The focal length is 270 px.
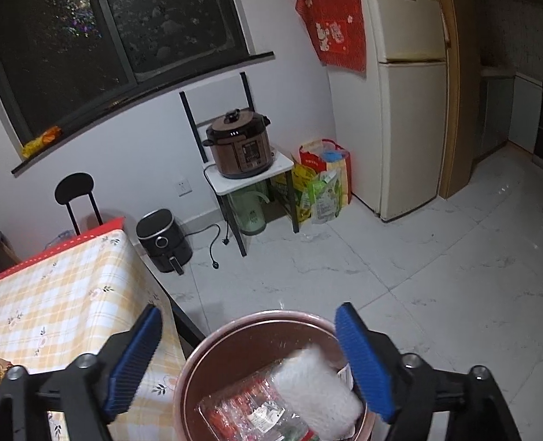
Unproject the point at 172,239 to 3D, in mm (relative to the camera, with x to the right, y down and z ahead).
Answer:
(-521, 97, 1359)

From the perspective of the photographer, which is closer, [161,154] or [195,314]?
[195,314]

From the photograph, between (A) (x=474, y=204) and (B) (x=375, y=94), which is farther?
(A) (x=474, y=204)

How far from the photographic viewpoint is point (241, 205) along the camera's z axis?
4.704 ft

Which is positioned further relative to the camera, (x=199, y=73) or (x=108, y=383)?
(x=199, y=73)

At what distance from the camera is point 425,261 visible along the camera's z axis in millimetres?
1183

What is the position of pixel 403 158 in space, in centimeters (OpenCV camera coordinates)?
(65.0, -30.8, 120.1)

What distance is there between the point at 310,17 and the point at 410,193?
1.093 meters

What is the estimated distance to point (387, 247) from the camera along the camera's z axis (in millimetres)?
1304

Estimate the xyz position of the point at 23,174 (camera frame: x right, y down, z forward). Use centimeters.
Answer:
(-135.0, -28.0, 100.7)

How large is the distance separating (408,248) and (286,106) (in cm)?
103.5

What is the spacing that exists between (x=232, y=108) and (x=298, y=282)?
3.176 ft

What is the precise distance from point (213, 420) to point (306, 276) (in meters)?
1.001

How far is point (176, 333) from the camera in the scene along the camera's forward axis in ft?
1.617

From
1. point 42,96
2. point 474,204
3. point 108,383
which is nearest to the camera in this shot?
point 108,383

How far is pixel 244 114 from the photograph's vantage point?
3.778ft

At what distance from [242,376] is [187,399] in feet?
0.376

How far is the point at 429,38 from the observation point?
2.864 ft

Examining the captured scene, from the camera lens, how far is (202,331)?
3.691 ft

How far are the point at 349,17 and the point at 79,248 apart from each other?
131.4cm

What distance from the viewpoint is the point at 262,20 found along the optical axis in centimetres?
116.3

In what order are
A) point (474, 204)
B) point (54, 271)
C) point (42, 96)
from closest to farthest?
point (54, 271)
point (42, 96)
point (474, 204)

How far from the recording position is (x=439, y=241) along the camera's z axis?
1257 millimetres
